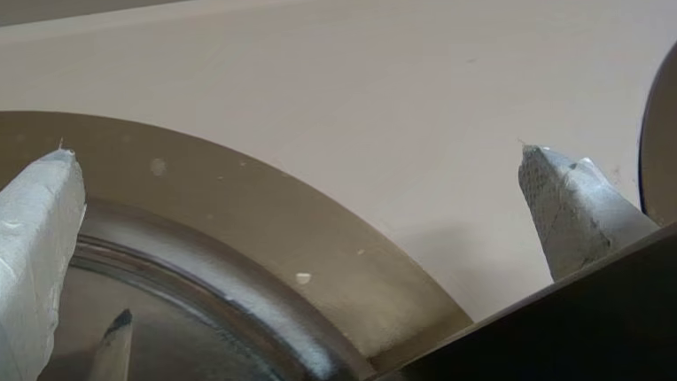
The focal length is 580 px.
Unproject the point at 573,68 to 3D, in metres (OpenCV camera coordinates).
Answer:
(0.088, -0.046, 0.234)

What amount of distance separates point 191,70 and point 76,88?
41 millimetres

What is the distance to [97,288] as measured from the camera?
5.95 inches

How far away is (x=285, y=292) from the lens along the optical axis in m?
0.156

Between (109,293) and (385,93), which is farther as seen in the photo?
(385,93)

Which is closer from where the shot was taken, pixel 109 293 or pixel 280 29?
pixel 109 293

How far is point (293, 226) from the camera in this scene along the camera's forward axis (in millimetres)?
168

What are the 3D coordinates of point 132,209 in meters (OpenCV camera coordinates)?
(-0.060, 0.005, 0.160)

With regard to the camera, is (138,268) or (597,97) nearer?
(138,268)

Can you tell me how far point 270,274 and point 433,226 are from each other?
0.190 feet

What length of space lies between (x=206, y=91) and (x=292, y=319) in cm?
9.0

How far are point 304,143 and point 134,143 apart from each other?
5.7cm

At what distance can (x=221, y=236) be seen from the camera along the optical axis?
0.162 metres

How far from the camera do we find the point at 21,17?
19.8 centimetres

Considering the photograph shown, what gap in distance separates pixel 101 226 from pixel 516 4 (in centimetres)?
18.6

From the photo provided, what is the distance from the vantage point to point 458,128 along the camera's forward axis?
0.210 meters

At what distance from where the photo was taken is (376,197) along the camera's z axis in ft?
0.623

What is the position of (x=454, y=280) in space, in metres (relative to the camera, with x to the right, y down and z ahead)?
(0.034, 0.027, 0.179)

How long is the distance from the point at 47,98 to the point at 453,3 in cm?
16.1

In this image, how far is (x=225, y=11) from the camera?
22.0 centimetres

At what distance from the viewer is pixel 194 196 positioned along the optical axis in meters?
0.167
